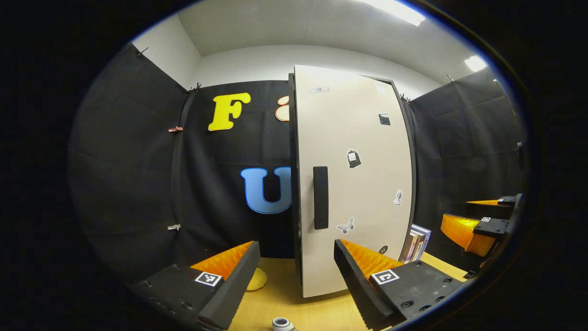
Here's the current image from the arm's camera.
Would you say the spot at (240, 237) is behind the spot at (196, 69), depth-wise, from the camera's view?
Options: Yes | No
No
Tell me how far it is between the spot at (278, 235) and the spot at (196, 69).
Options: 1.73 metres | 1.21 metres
1.73 metres
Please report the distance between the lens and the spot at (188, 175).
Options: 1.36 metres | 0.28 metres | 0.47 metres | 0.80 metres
0.80 metres
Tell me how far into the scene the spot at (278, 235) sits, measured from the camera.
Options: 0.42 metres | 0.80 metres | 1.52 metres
0.80 metres
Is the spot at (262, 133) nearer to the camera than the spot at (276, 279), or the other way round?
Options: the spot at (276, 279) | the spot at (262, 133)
the spot at (276, 279)
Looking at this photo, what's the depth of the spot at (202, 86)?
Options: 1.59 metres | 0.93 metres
0.93 metres
